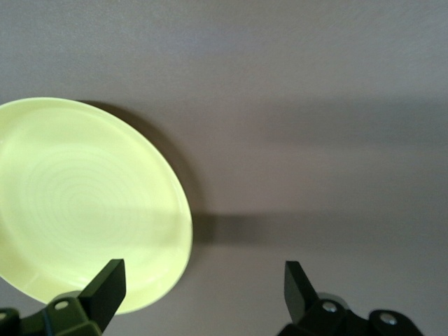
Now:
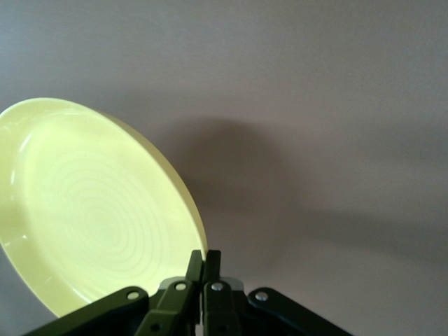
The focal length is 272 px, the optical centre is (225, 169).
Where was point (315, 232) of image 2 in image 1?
[255, 225]
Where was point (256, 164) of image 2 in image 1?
[164, 148]
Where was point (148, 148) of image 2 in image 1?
moved
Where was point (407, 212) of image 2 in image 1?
[357, 180]
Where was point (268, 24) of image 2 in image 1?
out of view
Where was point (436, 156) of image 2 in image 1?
[380, 105]
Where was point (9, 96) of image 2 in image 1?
out of view
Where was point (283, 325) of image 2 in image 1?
on the gripper
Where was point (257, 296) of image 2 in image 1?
on the gripper
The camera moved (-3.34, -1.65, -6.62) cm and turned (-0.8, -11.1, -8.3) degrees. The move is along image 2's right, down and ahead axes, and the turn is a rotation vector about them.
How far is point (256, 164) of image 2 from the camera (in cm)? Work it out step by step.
Same point in image 1: (164, 148)
Lens distortion: small
Corrected for the turn = (164, 148) rotated by (0.8, 11.1, 8.3) degrees = (221, 140)
Parallax in x = 221 - 256 = -35 px
Pixels from centre = 221 - 225 = -4 px
Depth = (focal length × move right - pixels from centre × move ahead) / parallax = (272 × (-3.34) - (-4) × (-6.62)) / (-35) = (-908.48 - 26.48) / (-35) = -934.96 / (-35) = 26.7 cm
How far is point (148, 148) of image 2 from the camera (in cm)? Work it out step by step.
Same point in image 1: it moved, so can't triangulate
Estimated depth ≈ 14.1 cm
